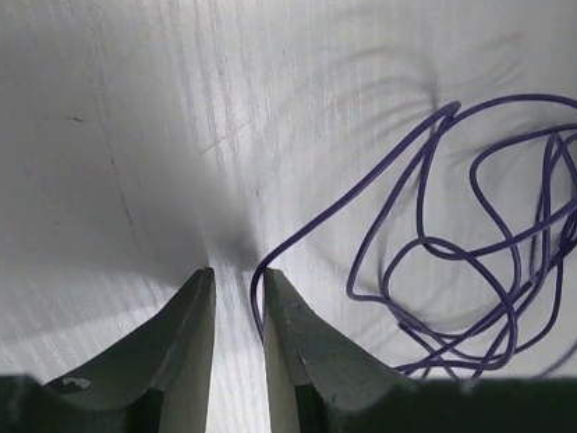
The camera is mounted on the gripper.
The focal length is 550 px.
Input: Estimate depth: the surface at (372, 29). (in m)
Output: The surface at (372, 29) sits about 0.134 m away.
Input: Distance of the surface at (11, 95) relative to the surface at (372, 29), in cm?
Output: That's roughly 8.4 cm.
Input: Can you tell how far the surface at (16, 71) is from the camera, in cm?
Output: Roughly 10.6 cm from the viewpoint.
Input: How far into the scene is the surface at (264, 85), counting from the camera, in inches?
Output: Around 5.1 in.
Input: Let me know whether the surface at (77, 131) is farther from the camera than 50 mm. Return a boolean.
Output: True
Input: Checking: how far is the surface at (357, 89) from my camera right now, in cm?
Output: Somewhere near 14.0 cm.
